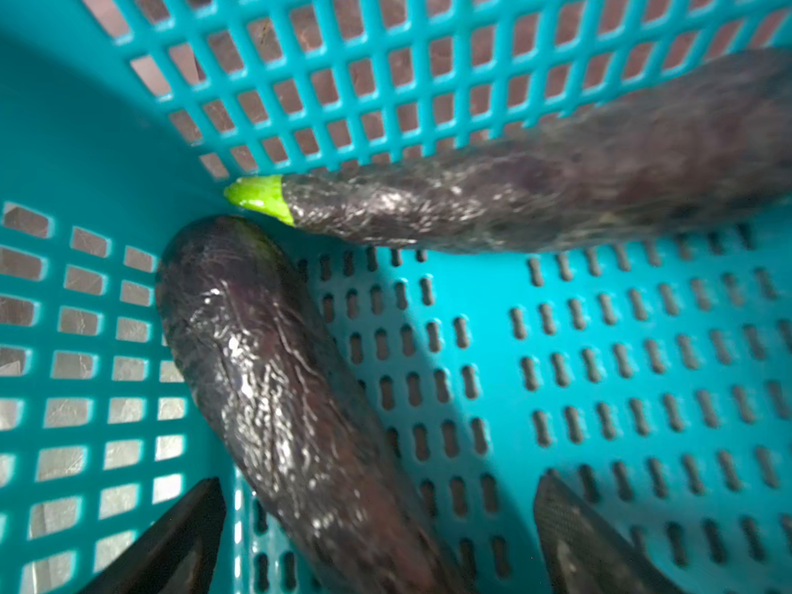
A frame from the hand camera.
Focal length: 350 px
Side of the gripper the teal basket at (x=671, y=369) is on (as seen in the image): right
To reach the teal basket at (x=671, y=369), the eggplant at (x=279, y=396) would have to move horizontally in the image, toward the right.
best vertical move in the frame to get away from the eggplant: down
